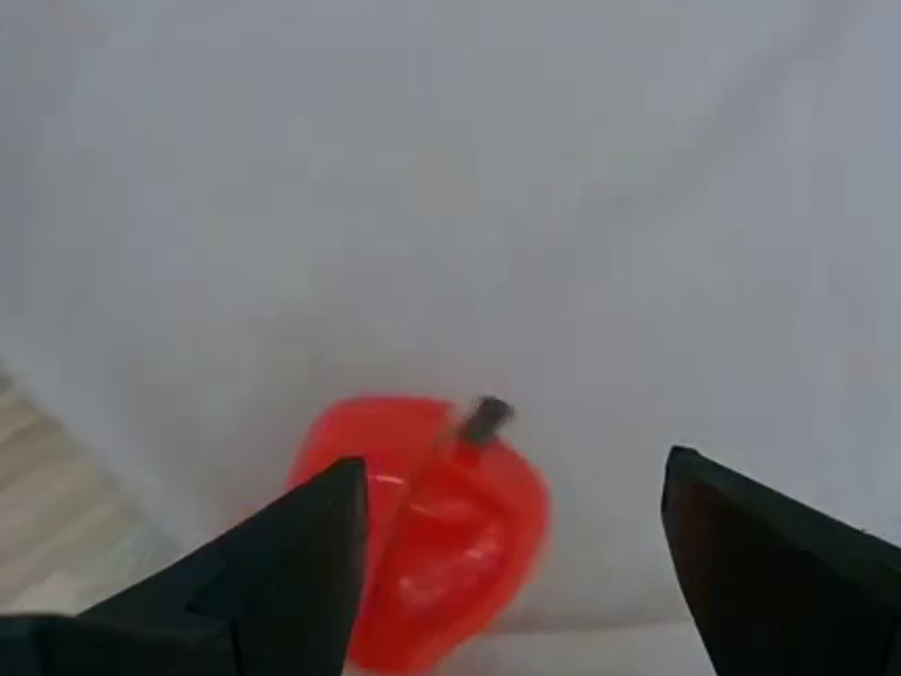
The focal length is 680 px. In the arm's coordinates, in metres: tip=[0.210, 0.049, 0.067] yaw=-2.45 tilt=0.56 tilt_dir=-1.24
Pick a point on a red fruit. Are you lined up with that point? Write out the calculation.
Red fruit: at (425, 530)
Going straight down, the gripper lands at: (458, 481)
Error right in the image ~ -0.008 m
Error up in the image ~ -0.011 m
Image right, in the arm's axes = (cos(yaw), sin(yaw)) = (cos(-2.45), sin(-2.45)) = (-0.770, -0.638)
Image up, in the arm's axes = (-sin(yaw), cos(yaw)) = (0.638, -0.770)
Move = error right * image right + error up * image up = -0.008 * (-0.770, -0.638) + (-0.011) * (0.638, -0.770) = (-0.001, 0.014) m
Goal = tip + move = (0.210, 0.049) + (-0.001, 0.014) = (0.209, 0.063) m
Distance to move = sqrt((-0.001)**2 + 0.014**2) = 0.014 m
Lined up (within 0.02 m)? 0.014 < 0.02, so yes
